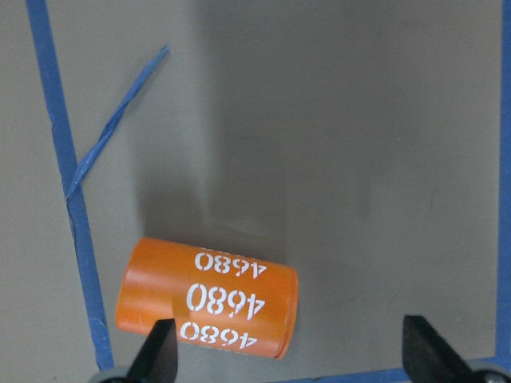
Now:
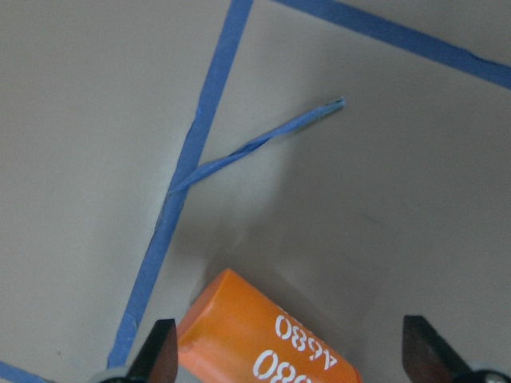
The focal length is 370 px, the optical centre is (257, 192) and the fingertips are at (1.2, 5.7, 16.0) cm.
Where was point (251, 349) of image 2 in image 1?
[178, 290]
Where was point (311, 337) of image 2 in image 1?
[237, 258]
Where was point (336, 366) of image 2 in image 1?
[266, 271]
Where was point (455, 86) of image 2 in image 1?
out of view
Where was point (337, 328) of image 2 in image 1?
[269, 242]
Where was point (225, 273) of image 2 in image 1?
[139, 241]
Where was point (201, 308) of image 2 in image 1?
[124, 279]
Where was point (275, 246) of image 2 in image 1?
[180, 198]
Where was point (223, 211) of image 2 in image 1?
[120, 190]
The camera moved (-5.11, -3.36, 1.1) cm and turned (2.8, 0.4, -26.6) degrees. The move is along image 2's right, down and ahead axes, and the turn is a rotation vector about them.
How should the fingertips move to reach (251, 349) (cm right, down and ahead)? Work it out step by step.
Same point in image 1: (178, 290)
Lens distortion: small
Without the rotation = (178, 290) rotated by (-2.8, -0.4, 26.6) degrees = (134, 262)
Parallax in x = 134 − 251 = -117 px
Pixels from centre = 134 − 257 = -123 px
Depth = (focal length × move right − pixels from centre × move ahead) ÷ parallax = (370 × (-5.11) − (-123) × 1.1) ÷ (-117) = (-1890.7 − (-135.3)) ÷ (-117) = -1755.4 ÷ (-117) = 15.0 cm
Right of the camera = (x − centre x) × depth ÷ focal length = (251 − 257) × 15.0 ÷ 370 = -0.2 cm
Down from the camera = (y − centre y) × depth ÷ focal length = (349 − 192) × 15.0 ÷ 370 = 6.4 cm
From the fingertips = (right, down, depth) − fingertips = (-0.2, 6.4, 15.0) − (1.2, 5.7, 16.0) = (-1.4, 0.7, -1.0) cm
Would the fingertips close on that exact spot? yes
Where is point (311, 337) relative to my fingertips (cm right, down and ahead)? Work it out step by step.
Same point in image 1: (237, 258)
Lens distortion: small
Without the rotation = (237, 258) rotated by (-2.8, -0.4, 26.6) degrees = (202, 259)
Parallax in x = 202 − 311 = -109 px
Pixels from centre = 202 − 257 = -55 px
Depth = (focal length × move right − pixels from centre × move ahead) ÷ parallax = (370 × (-5.11) − (-55) × 1.1) ÷ (-109) = (-1890.7 − (-60.5)) ÷ (-109) = -1830.2 ÷ (-109) = 16.8 cm
Right of the camera = (x − centre x) × depth ÷ focal length = (311 − 257) × 16.8 ÷ 370 = 2.5 cm
Down from the camera = (y − centre y) × depth ÷ focal length = (337 − 192) × 16.8 ÷ 370 = 6.6 cm
From the fingertips = (right, down, depth) − fingertips = (2.5, 6.6, 16.8) − (1.2, 5.7, 16.0) = (1.3, 0.9, 0.8) cm
Would the fingertips close on that exact spot? maybe
